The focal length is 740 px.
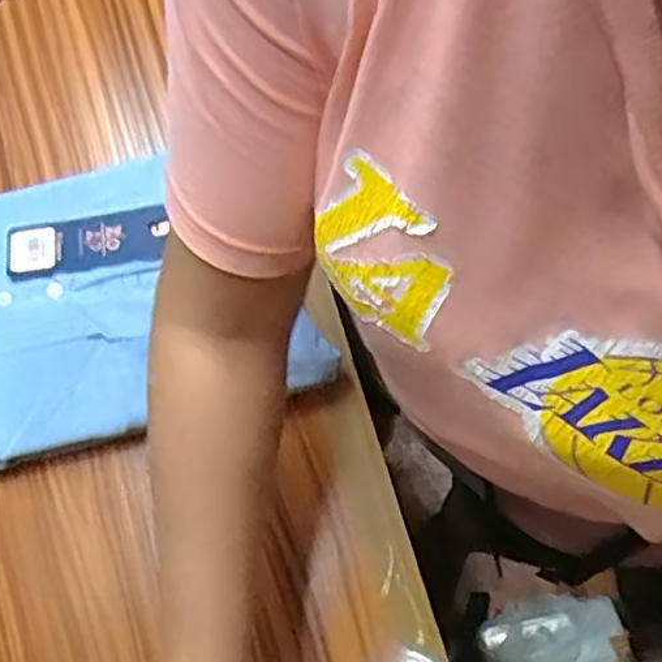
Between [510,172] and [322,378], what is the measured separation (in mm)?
314

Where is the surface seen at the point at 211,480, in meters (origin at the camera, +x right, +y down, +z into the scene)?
(-0.059, 0.074, 0.358)

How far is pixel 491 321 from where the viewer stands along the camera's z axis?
0.869ft

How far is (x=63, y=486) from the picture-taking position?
525mm

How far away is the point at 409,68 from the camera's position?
22.6 centimetres

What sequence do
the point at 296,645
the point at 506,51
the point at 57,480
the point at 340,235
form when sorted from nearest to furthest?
the point at 506,51 < the point at 340,235 < the point at 296,645 < the point at 57,480

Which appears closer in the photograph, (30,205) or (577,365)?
(577,365)

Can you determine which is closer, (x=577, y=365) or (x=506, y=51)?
(x=506, y=51)

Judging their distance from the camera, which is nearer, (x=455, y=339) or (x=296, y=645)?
(x=455, y=339)

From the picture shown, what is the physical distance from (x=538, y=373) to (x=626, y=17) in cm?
11.9

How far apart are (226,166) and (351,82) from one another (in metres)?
0.08

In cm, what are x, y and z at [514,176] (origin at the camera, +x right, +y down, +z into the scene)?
(5.5, -4.6, 23.0)

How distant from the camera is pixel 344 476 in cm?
52.0

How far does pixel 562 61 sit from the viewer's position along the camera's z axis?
0.671 ft

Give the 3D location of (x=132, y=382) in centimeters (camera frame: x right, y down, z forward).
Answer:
(-14.1, 3.7, 52.2)

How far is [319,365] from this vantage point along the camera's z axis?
1.726 ft

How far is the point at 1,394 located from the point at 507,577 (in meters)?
1.04

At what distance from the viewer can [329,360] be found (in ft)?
1.74

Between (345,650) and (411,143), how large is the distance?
14.15 inches

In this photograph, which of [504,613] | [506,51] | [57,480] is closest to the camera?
[506,51]

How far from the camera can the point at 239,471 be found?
0.36m

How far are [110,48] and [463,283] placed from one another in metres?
0.52

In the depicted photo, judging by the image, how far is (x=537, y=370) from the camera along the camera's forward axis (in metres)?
0.27
